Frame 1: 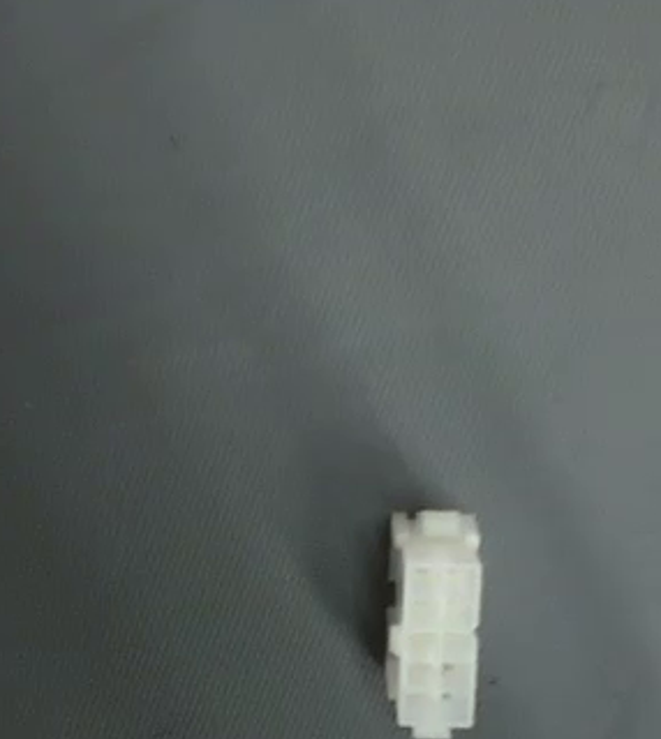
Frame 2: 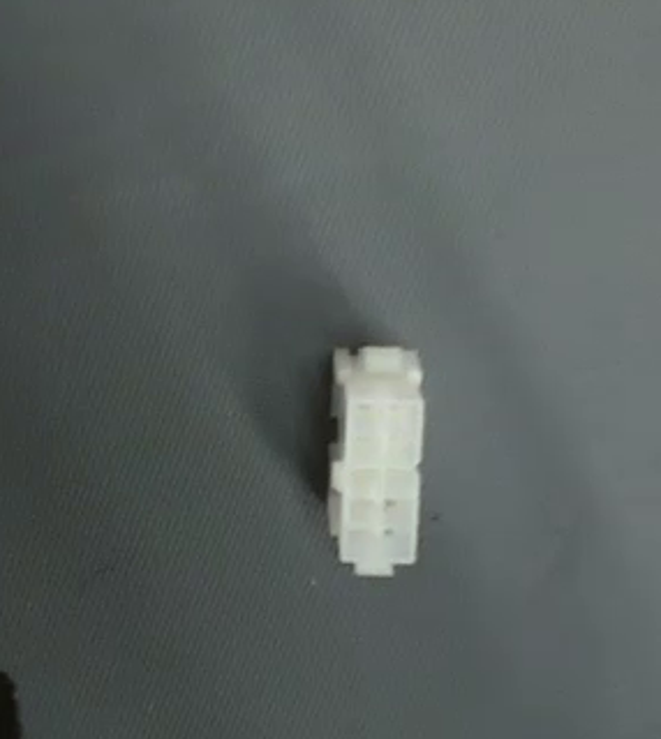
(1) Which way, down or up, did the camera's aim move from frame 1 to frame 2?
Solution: Down.
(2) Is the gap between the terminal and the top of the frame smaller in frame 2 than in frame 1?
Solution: Yes.
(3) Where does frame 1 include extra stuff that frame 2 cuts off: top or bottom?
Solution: Top.
